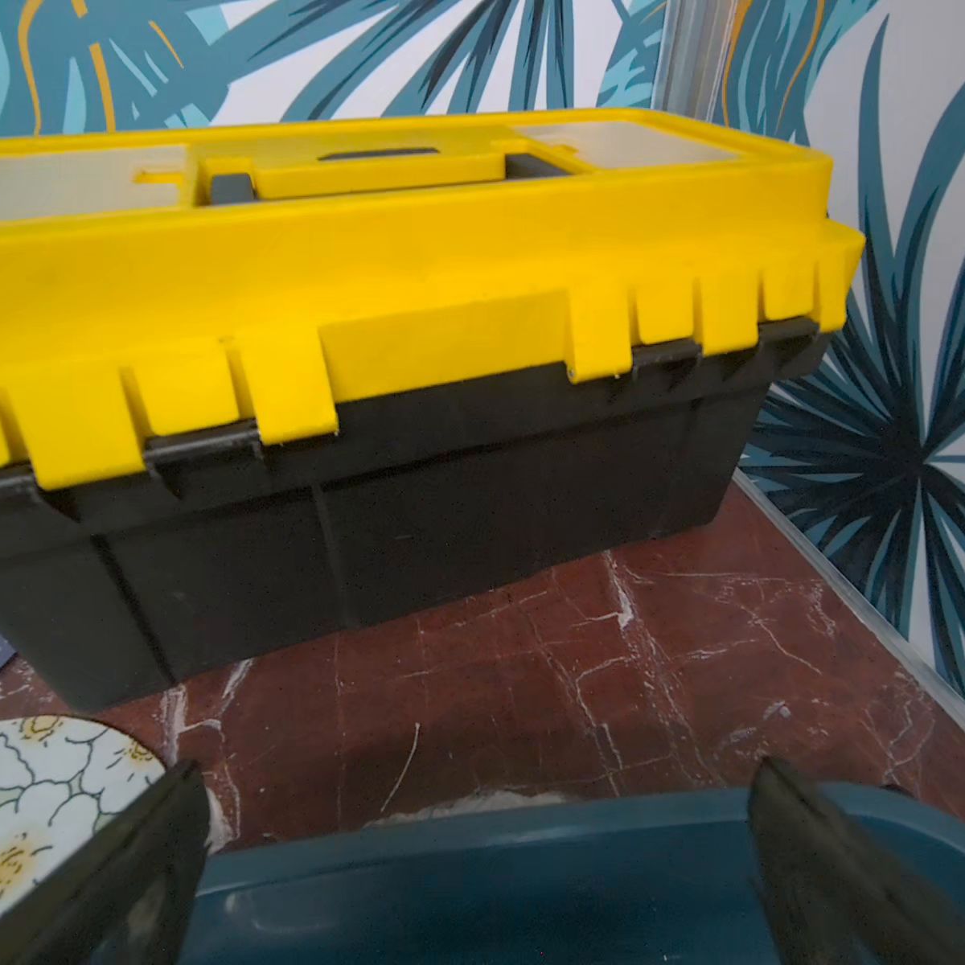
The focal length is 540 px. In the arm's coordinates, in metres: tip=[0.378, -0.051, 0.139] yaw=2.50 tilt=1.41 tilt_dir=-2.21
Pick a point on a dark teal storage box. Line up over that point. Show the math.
Dark teal storage box: at (470, 885)
Where the gripper would land: below the image
Offset right in the image ≈ -0.002 m
Offset up in the image ≈ 0.007 m
Image right, in the arm's axes = (cos(yaw), sin(yaw)) = (cos(2.50), sin(2.50)) = (-0.801, 0.598)
Image up, in the arm's axes = (-sin(yaw), cos(yaw)) = (-0.598, -0.801)
Move = offset right × image right + offset up × image up = -0.002 × (-0.801, 0.598) + 0.007 × (-0.598, -0.801) = (-0.003, -0.007) m
Goal = tip + move = (0.378, -0.051) + (-0.003, -0.007) = (0.375, -0.058) m
Distance to move = √((-0.003)² + (-0.007)²) = 0.008 m
Lined up before moving (within 0.02 m)? 0.008 < 0.02, so yes
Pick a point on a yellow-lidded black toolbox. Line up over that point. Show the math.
Yellow-lidded black toolbox: at (302, 334)
Where the gripper would land: below the image
Offset right in the image ≈ -0.051 m
Offset up in the image ≈ 0.099 m
Image right, in the arm's axes = (cos(yaw), sin(yaw)) = (cos(2.50), sin(2.50)) = (-0.801, 0.598)
Image up, in the arm's axes = (-sin(yaw), cos(yaw)) = (-0.598, -0.801)
Move = offset right × image right + offset up × image up = -0.051 × (-0.801, 0.598) + 0.099 × (-0.598, -0.801) = (-0.018, -0.110) m
Goal = tip + move = (0.378, -0.051) + (-0.018, -0.110) = (0.360, -0.161) m
Distance to move = √((-0.018)² + (-0.110)²) = 0.111 m
Lined up before moving (within 0.02 m)? 0.111 ≥ 0.02, so no
